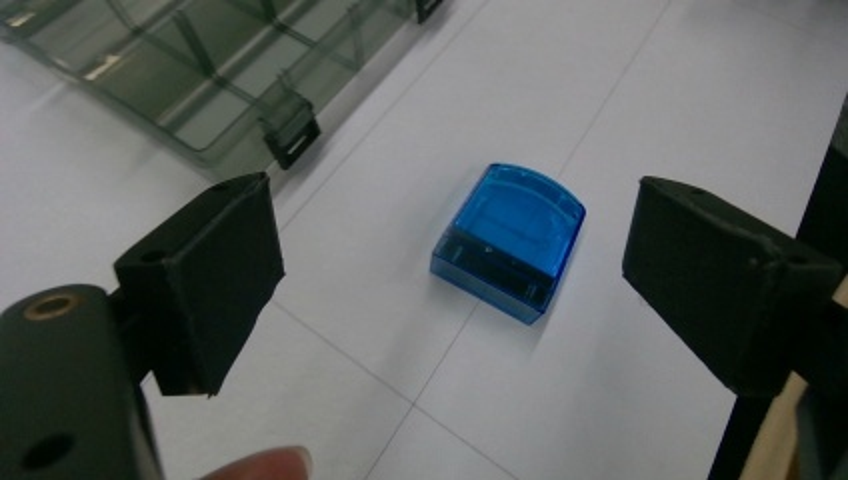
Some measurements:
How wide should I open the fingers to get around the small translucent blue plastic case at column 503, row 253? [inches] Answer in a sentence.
The true width of the small translucent blue plastic case at column 503, row 253 is 1.9in.

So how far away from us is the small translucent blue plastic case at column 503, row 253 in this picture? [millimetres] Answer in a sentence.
The distance from the camera to the small translucent blue plastic case at column 503, row 253 is 178mm.

